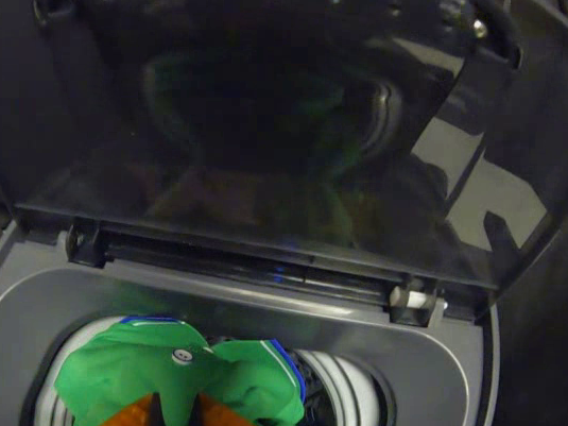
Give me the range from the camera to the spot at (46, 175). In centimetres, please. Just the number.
17.3
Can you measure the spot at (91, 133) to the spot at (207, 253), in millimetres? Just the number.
111
